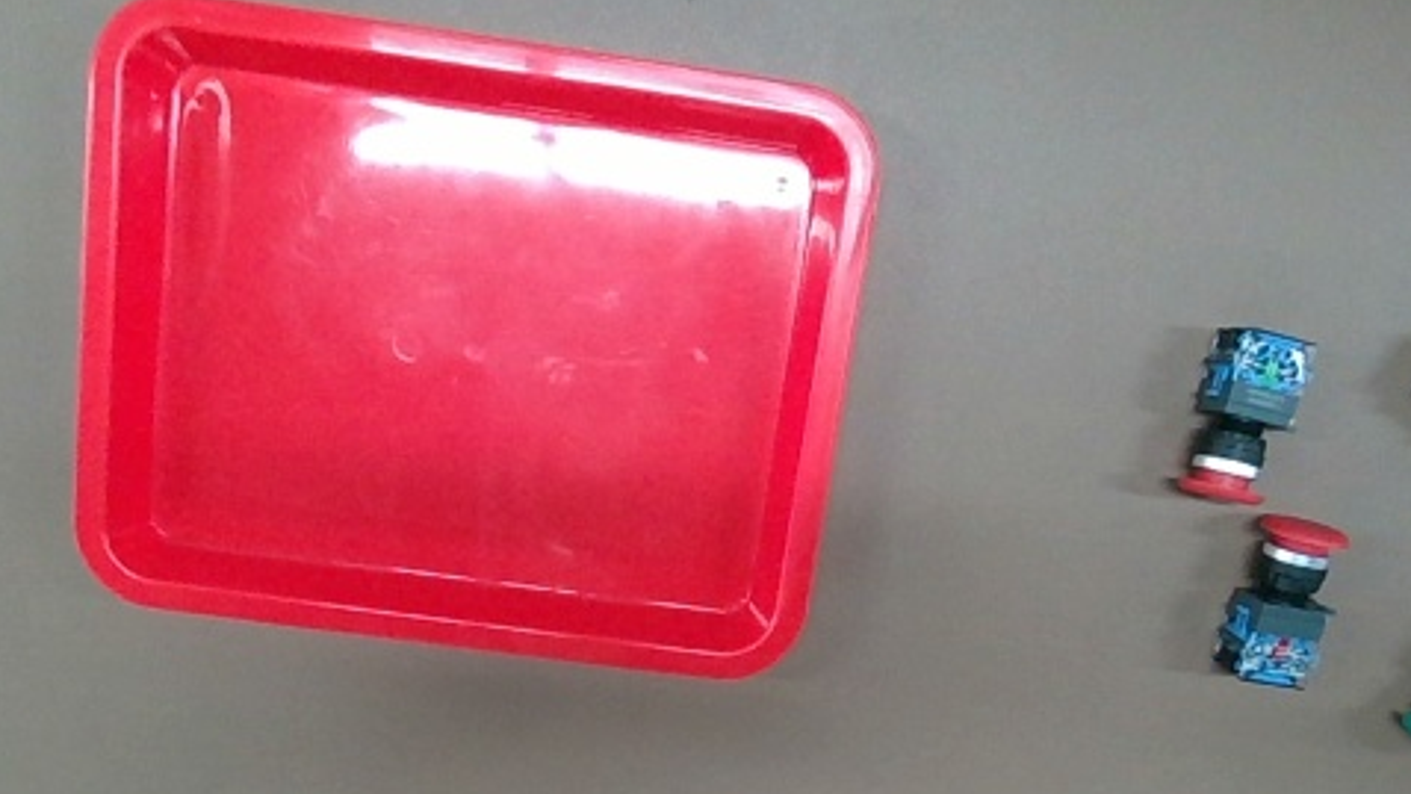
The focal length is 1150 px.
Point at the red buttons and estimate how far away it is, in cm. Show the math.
Pixel: (1241, 411)
Endpoints: (1224, 504), (1268, 329)
Apparent size = √((1268 − 1224)² + (504 − 329)²) = 180 px
Physical size ≈ 8.0 cm
Depth = focal length × physical size ÷ apparent size = 1150 × 8.0 ÷ 180 = 51.1 cm
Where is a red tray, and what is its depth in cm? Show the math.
Pixel: (467, 332)
Endpoints: (80, 287), (843, 396)
Apparent size = √((843 − 80)² + (396 − 287)²) = 771 px
Physical size ≈ 33.4 cm
Depth = focal length × physical size ÷ apparent size = 1150 × 33.4 ÷ 771 = 49.8 cm
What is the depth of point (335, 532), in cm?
54.2
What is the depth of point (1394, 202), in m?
0.524
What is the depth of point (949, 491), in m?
0.547
